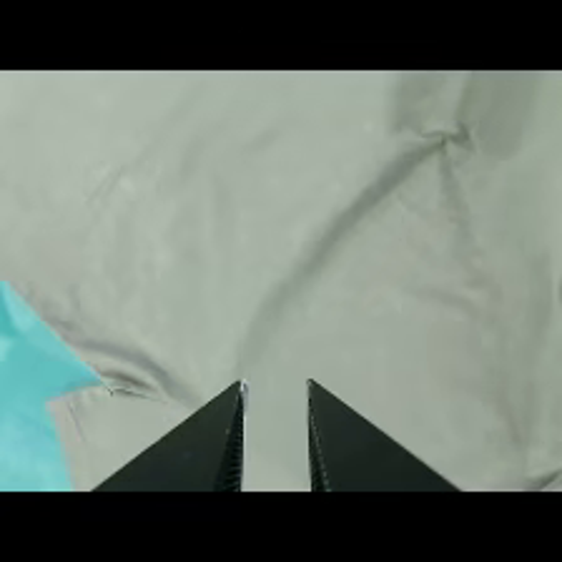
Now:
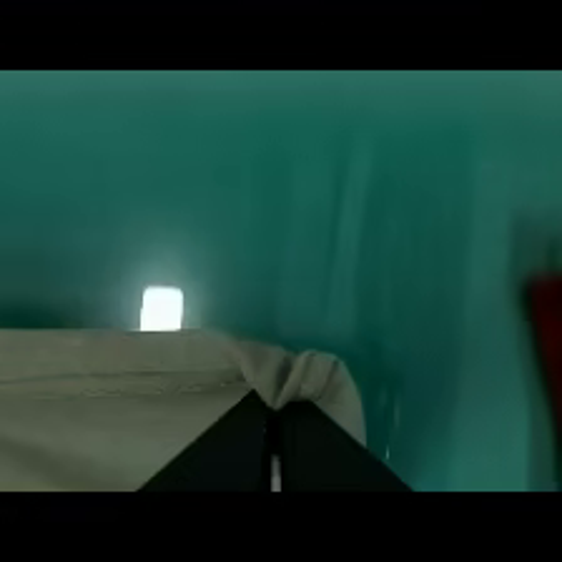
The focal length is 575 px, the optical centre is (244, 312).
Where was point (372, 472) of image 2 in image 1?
on the gripper
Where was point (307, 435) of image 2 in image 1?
on the gripper
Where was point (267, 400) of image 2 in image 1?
on the gripper
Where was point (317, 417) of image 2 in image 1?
on the gripper
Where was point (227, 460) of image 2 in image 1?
on the gripper
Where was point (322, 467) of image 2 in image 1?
on the gripper
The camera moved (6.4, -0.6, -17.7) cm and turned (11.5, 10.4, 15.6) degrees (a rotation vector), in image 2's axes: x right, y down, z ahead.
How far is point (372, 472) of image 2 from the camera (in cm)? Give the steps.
Match in image 1: it moves with the camera, so can't triangulate
Depth by eye ≈ 11.1 cm
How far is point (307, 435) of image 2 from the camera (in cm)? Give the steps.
Match in image 1: it moves with the camera, so can't triangulate
Depth by eye ≈ 12.9 cm
